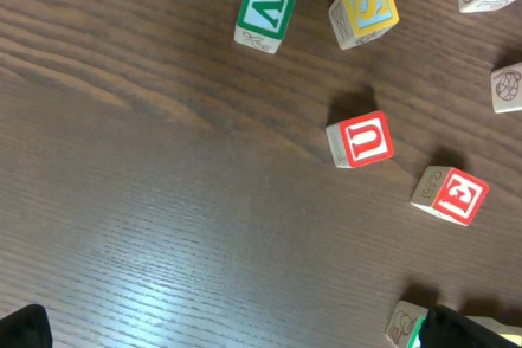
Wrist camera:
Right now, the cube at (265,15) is 198 mm from the gripper tips.
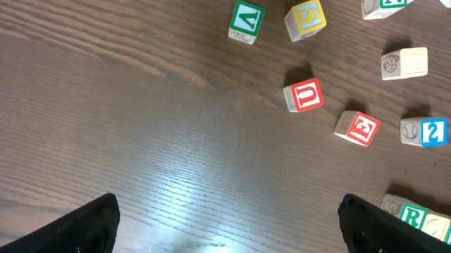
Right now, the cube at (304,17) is 218 mm from the gripper tips.
